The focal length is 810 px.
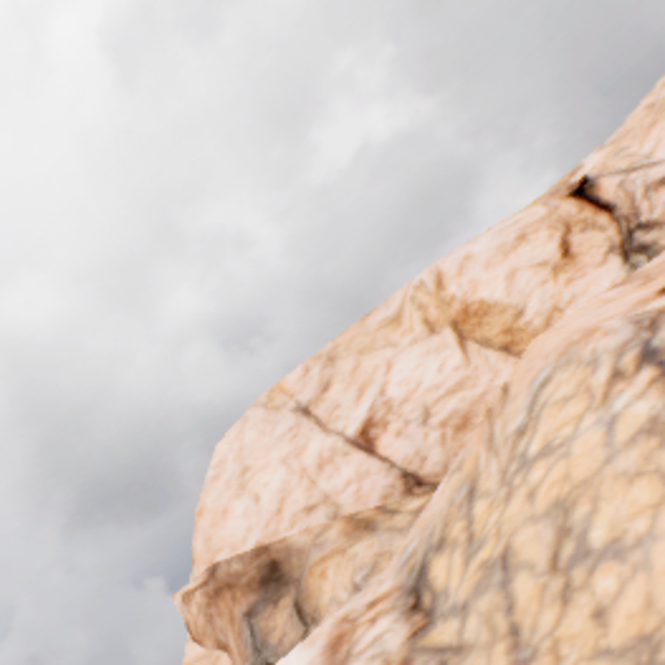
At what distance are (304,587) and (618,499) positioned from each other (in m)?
20.0

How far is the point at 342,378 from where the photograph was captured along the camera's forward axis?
40724 mm

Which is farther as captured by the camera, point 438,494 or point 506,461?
point 438,494

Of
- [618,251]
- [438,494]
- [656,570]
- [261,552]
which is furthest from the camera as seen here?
[261,552]

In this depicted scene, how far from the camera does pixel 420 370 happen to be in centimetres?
3694

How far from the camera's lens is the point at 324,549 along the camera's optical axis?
30.3 m

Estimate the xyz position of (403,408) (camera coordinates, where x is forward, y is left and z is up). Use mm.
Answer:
(36549, -2755, -3526)

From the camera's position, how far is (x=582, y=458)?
1247 centimetres

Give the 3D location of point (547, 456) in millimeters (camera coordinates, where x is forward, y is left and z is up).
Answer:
(13160, -3095, -1981)

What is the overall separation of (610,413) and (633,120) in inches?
950

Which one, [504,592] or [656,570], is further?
[504,592]

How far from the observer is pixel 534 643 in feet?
37.6

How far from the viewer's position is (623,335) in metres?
13.6

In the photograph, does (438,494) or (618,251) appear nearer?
(438,494)

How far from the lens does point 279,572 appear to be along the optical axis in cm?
3286

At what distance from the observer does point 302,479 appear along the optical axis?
37.5 meters

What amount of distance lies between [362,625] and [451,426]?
1989cm

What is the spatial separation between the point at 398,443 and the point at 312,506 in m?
4.74

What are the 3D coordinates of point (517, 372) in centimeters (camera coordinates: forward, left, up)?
(1577, -314, -86)

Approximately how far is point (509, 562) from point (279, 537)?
2511cm

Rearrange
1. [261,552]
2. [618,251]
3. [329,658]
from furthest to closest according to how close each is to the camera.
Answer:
1. [261,552]
2. [618,251]
3. [329,658]

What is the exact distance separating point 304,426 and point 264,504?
4.39 m

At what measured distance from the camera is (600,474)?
12.1 metres
